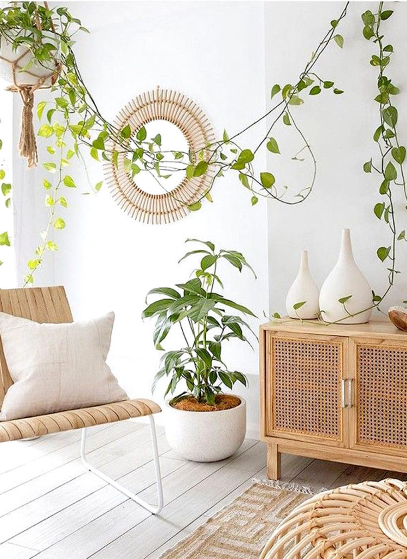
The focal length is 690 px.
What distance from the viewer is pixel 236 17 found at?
356cm

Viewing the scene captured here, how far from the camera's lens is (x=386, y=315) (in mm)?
3080

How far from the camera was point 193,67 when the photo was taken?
3.71m

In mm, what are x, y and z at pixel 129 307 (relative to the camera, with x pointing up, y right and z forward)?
(-163, -430, 4047)

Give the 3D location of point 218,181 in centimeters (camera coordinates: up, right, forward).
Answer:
(52, 8, 369)

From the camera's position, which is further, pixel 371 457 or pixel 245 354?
pixel 245 354

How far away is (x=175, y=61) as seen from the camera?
376 centimetres

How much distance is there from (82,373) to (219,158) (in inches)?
57.6

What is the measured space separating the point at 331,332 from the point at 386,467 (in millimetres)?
569

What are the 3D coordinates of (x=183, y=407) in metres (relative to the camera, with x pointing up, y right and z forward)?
(-0.59, -0.09, 3.18)

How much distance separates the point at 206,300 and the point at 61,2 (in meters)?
2.20

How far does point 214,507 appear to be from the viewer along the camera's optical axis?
2693 millimetres

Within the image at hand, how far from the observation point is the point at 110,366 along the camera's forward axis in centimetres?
408

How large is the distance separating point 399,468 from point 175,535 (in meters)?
0.91

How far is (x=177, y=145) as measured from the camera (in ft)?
12.3

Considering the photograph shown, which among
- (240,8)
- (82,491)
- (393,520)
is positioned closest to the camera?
(393,520)

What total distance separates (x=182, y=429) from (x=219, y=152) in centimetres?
142

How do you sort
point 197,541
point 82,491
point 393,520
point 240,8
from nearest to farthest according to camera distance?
point 393,520, point 197,541, point 82,491, point 240,8

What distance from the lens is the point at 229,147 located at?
362 centimetres

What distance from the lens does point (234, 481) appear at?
9.70 feet

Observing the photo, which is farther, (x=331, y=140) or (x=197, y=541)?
(x=331, y=140)

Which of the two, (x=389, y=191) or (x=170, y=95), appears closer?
(x=389, y=191)

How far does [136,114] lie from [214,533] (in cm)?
235
